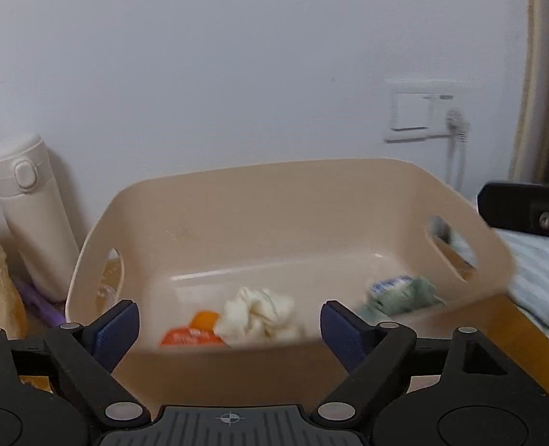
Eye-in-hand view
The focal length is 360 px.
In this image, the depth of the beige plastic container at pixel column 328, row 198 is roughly 37 centimetres.
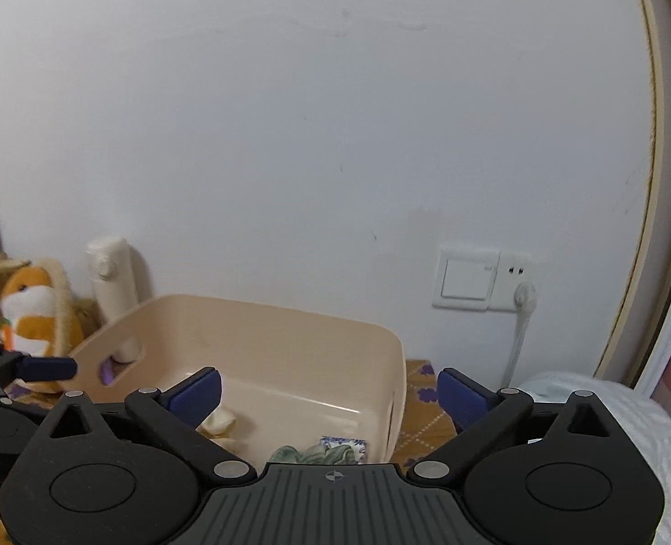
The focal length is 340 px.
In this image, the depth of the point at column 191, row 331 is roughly 40 centimetres.
